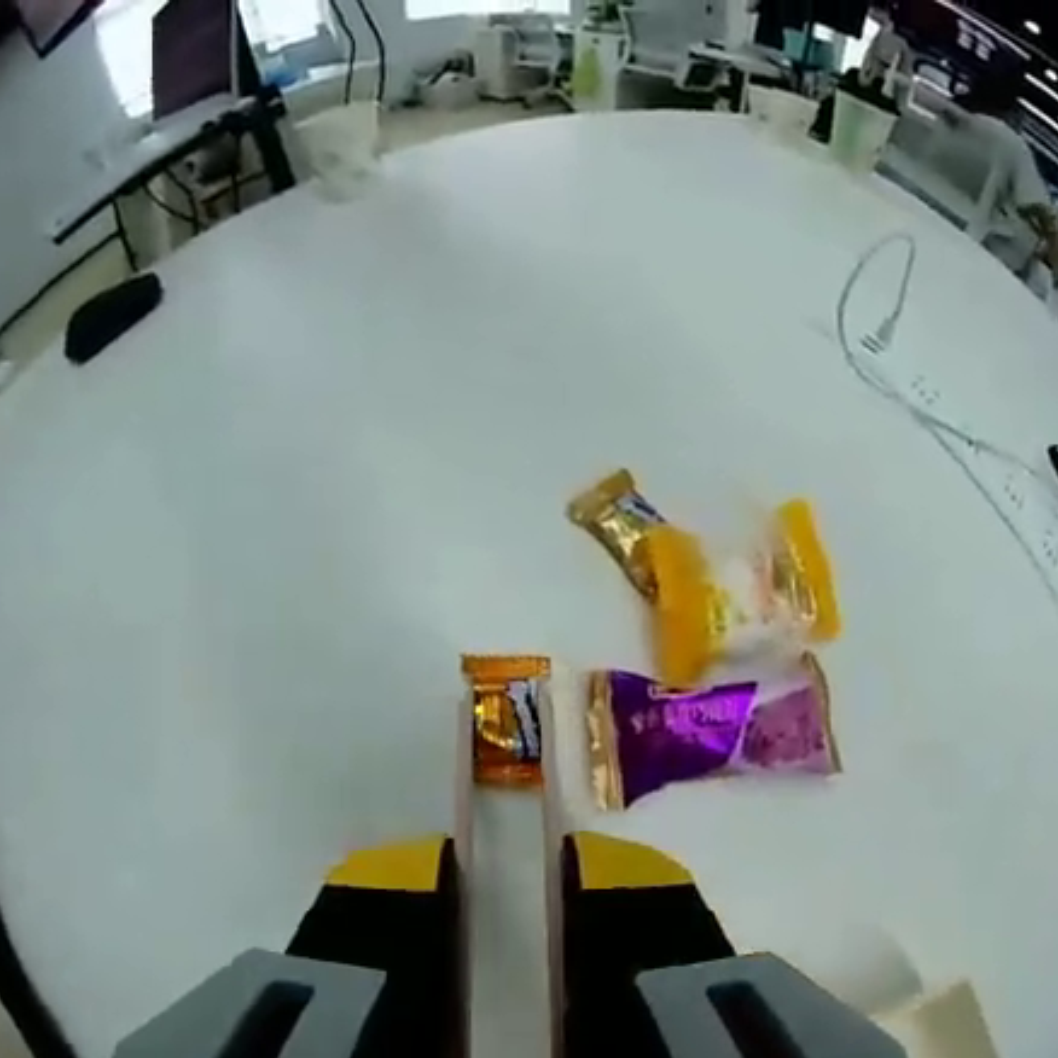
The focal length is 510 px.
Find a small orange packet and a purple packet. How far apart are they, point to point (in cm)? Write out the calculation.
Small orange packet: at (510, 687), depth ≈ 14.9 cm
Purple packet: at (655, 735), depth ≈ 14.0 cm
Gap in the image plane ≈ 4.4 cm
Depth gap = 14.9 − 14.0 = 0.9 cm
Distance = √(gap in the image plane² + depth gap²) = √(4.4² + 0.9²) = 4.5 cm
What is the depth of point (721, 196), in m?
0.302
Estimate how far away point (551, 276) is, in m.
0.248
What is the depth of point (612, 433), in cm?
20.0
